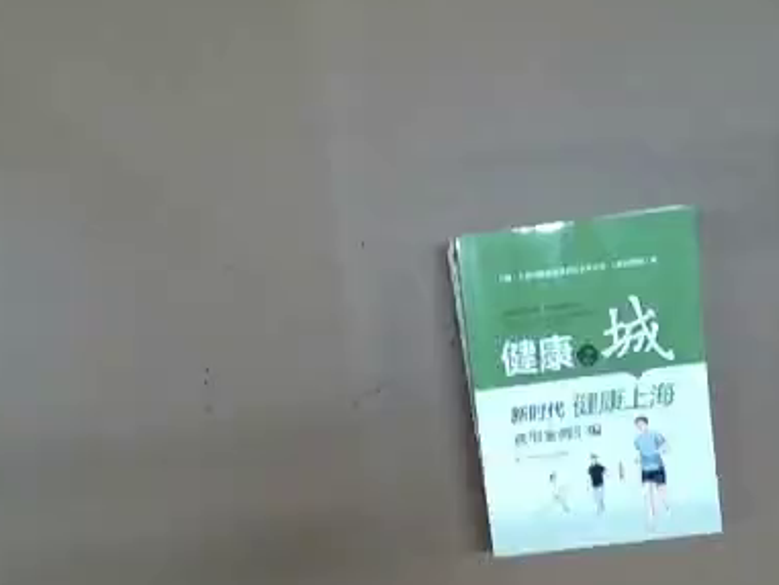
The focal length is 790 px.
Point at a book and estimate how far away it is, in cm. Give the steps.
Pixel: (577, 309)
Edge pixels: (571, 222), (608, 543)
Span in the image = sqrt((608 - 571)^2 + (543 - 222)^2) = 323 px
Physical span: about 23.9 cm
Distance from the camera = focal length * physical span / span in the image = 790 * 23.9 / 323 = 58.5 cm
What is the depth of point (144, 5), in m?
0.59
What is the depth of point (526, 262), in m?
0.57
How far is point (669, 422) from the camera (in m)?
0.58
